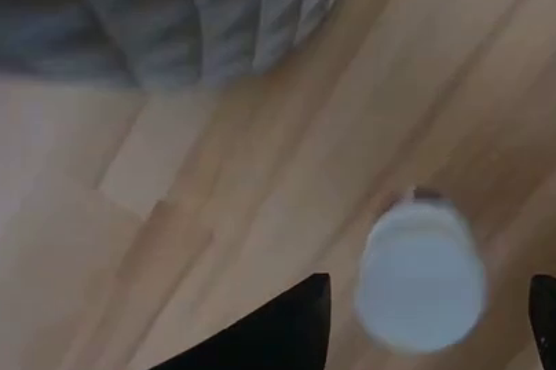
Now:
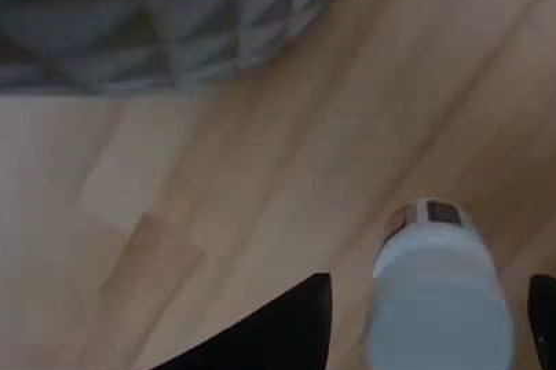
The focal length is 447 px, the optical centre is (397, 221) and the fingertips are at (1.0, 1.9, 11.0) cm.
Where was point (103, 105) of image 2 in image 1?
[125, 102]
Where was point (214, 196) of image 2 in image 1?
[222, 184]
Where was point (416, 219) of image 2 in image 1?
[403, 204]
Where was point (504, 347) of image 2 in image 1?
[474, 305]
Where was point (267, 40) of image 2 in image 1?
[278, 42]
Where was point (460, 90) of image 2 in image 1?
[447, 85]
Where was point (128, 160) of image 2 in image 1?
[146, 152]
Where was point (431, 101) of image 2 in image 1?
[421, 96]
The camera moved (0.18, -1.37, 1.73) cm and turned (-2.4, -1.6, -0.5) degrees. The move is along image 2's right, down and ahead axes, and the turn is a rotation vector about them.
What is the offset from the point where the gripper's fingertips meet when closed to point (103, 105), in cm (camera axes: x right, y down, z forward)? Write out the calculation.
Match in image 1: (125, 102)
Lens distortion: small
With the camera's turn undone = (125, 102) rotated by (2.4, 1.6, 0.5) degrees = (140, 82)
Parallax in x = 140 - 103 = 37 px
Pixels from centre = 140 - 397 = -257 px
Depth = (focal length * move right - pixels from centre * move ahead) / parallax = (447 * 0.18 - (-257) * 1.73) / 37 = (80.46 - (-444.61)) / 37 = 525.07 / 37 = 14.2 cm
Right of the camera ~ -9.5 cm
Down from the camera ~ -3.8 cm
From the fingertips = (right, down, depth) - fingertips = (-9.5, -3.8, 14.2) - (1.0, 1.9, 11.0) = (-10.5, -5.7, 3.2) cm
Between the fingers? no
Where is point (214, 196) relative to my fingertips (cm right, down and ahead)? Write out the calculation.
Match in image 1: (222, 184)
Lens distortion: small
With the camera's turn undone = (222, 184) rotated by (2.4, 1.6, 0.5) degrees = (236, 164)
Parallax in y = 164 - 196 = -32 px
Pixels from centre = 164 - 221 = -57 px
Depth = (focal length * move down - pixels from centre * move ahead) / parallax = (447 * (-1.37) - (-57) * 1.73) / (-32) = (-612.39 - (-98.61)) / (-32) = -513.78 / (-32) = 16.1 cm
Right of the camera = (x - centre x) * depth / focal length = (214 - 397) * 16.1 / 447 = -6.6 cm
Down from the camera = (y - centre y) * depth / focal length = (196 - 221) * 16.1 / 447 = -0.9 cm
From the fingertips = (right, down, depth) - fingertips = (-6.6, -0.9, 16.1) - (1.0, 1.9, 11.0) = (-7.6, -2.8, 5.1) cm
Between the fingers? no
